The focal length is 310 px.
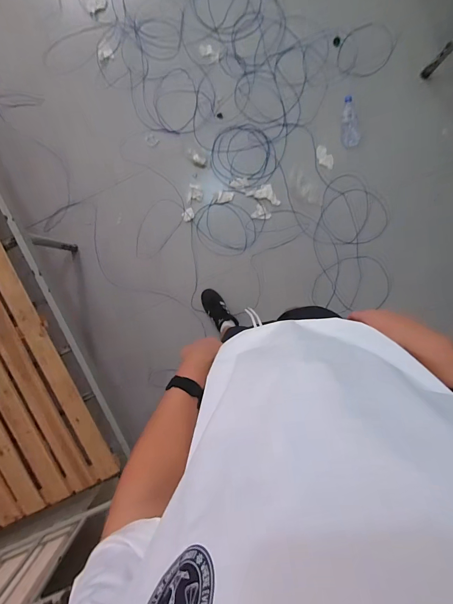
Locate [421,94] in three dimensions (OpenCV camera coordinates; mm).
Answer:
(1006, -1070, 1612)

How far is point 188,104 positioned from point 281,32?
1.927 ft

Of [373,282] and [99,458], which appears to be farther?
[373,282]

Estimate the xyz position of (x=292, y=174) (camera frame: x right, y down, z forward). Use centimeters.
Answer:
(32.4, -62.5, 152.6)

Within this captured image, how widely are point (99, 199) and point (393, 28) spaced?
5.396 feet

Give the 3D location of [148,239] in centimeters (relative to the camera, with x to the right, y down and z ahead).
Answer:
(-37.6, -30.4, 150.9)

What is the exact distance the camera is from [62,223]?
1.490 m

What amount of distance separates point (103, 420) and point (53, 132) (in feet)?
4.265

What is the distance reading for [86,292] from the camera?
1559 millimetres

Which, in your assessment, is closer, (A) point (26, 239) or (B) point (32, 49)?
(A) point (26, 239)

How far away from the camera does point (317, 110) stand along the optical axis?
59.72 inches

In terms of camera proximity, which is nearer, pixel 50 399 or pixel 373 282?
pixel 50 399

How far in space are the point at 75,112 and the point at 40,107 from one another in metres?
0.170

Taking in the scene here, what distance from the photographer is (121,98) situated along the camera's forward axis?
1.472 m

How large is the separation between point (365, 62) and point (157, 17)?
3.443 ft

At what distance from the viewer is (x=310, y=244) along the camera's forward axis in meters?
1.555

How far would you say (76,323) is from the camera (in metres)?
1.565

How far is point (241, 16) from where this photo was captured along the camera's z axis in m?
1.534

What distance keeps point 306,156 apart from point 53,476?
5.769ft

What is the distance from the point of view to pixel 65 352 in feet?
3.728

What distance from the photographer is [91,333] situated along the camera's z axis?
1579 millimetres
